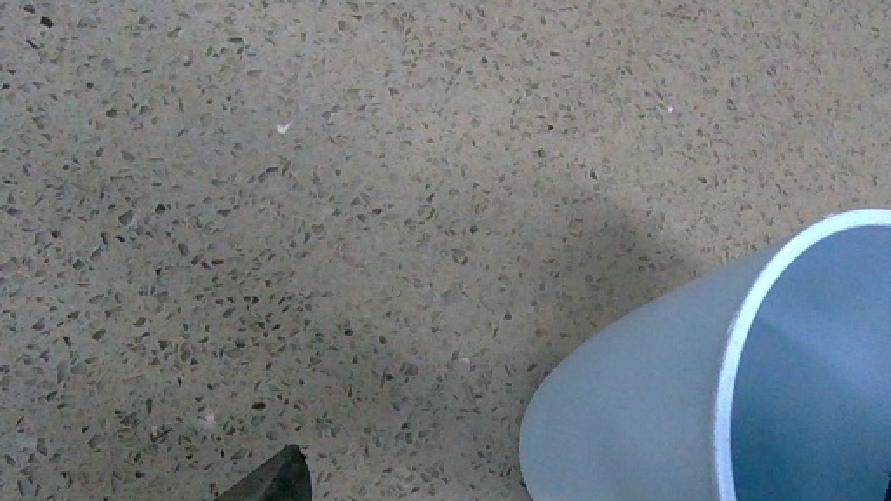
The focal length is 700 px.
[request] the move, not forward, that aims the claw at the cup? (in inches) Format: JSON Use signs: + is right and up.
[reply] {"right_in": 0.6, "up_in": 0.3}
